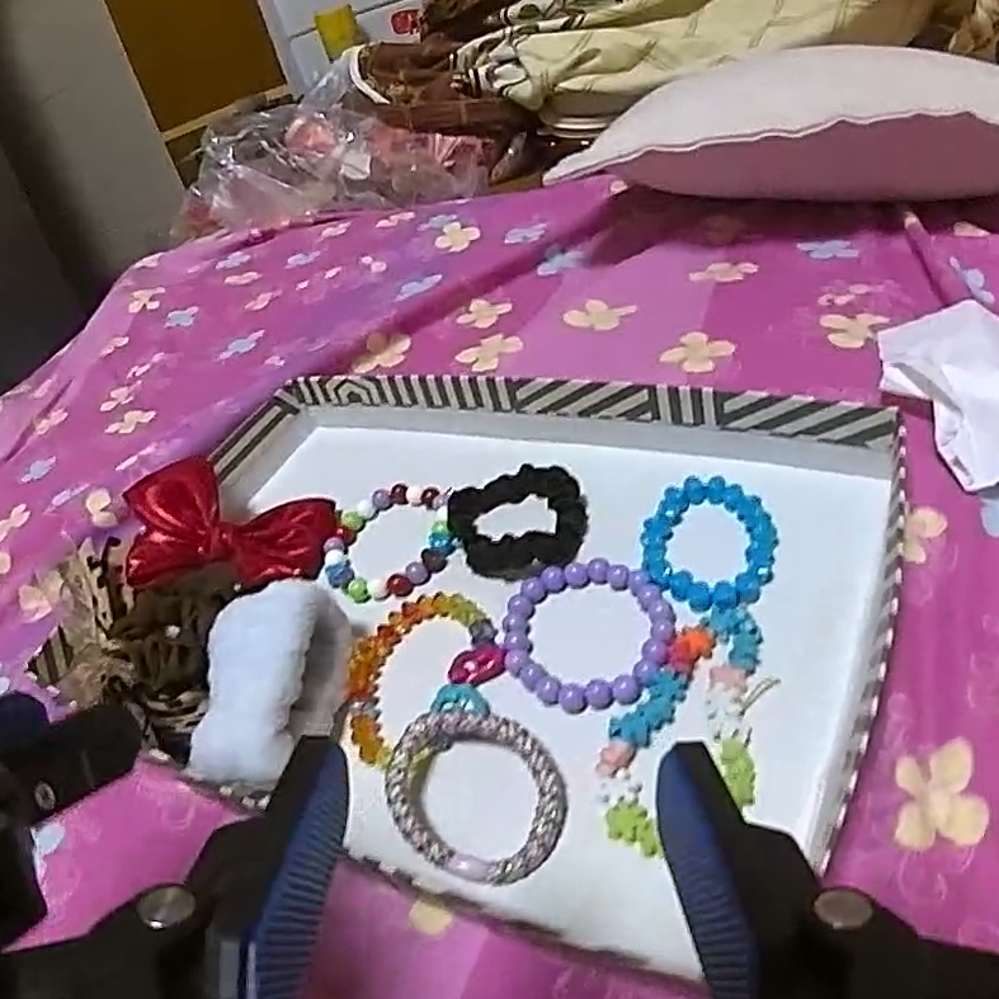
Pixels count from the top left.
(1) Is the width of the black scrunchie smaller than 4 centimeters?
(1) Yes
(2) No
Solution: 2
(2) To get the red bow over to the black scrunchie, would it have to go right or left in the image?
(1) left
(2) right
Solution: 2
